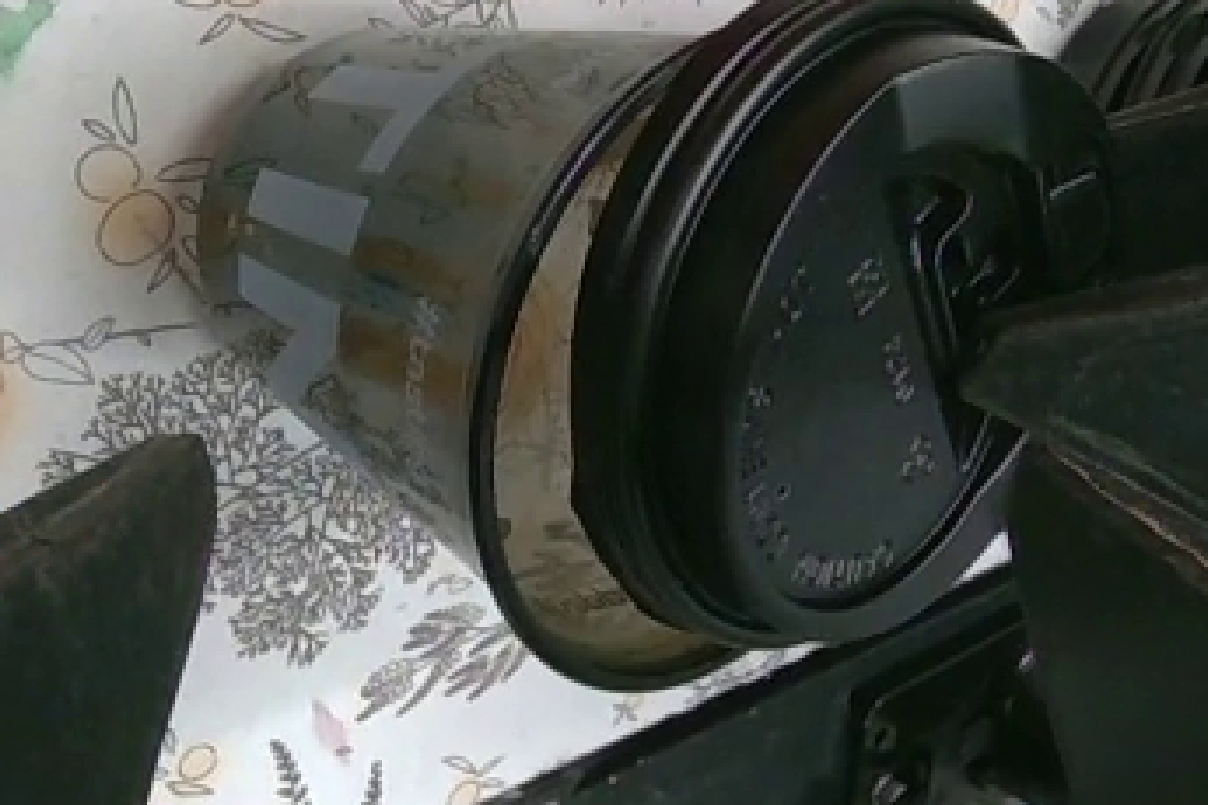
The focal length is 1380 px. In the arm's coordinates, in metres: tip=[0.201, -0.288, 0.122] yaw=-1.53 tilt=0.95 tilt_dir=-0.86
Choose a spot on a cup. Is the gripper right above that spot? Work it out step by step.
Cup: pixel (407, 299)
Where the gripper would land: (604, 473)
Error right in the image: about -0.002 m
Error up in the image: about 0.014 m
Image right, in the arm's axes = (cos(yaw), sin(yaw)) = (cos(-1.53), sin(-1.53)) = (0.041, -0.999)
Image up, in the arm's axes = (-sin(yaw), cos(yaw)) = (0.999, 0.041)
Move = error right * image right + error up * image up = -0.002 * (0.041, -0.999) + 0.014 * (0.999, 0.041) = (0.014, 0.003) m
Goal = tip + move = (0.201, -0.288) + (0.014, 0.003) = (0.215, -0.285) m
Length of the move = sqrt(0.014^2 + 0.003^2) = 0.014 m
Lined up (within 0.02 m)? 0.014 < 0.02, so yes
